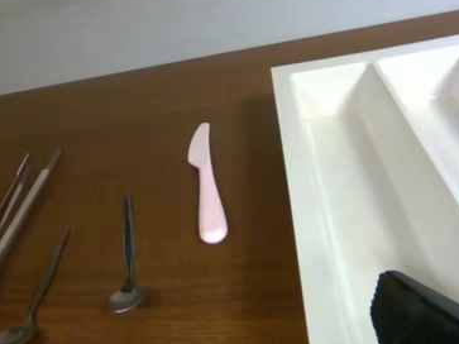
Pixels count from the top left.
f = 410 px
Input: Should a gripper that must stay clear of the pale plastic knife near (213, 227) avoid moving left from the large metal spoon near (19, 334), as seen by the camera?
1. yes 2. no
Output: 2.
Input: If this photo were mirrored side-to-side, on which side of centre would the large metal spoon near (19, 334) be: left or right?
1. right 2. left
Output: 1.
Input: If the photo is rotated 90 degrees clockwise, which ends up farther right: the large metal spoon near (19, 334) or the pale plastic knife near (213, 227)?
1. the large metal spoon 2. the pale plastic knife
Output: 2.
